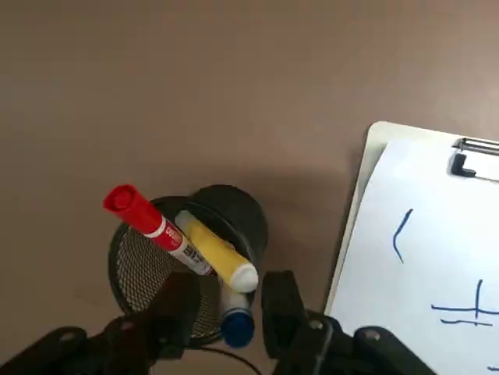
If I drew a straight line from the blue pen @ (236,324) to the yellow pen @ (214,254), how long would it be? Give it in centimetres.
Roughly 4.7 cm
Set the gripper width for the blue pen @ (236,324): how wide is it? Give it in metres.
Roughly 0.013 m
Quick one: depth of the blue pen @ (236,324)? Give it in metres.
Roughly 0.129 m
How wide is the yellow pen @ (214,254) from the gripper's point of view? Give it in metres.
Roughly 0.016 m
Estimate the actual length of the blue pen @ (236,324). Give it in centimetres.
Roughly 2.4 cm
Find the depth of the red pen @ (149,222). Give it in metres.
Roughly 0.155 m
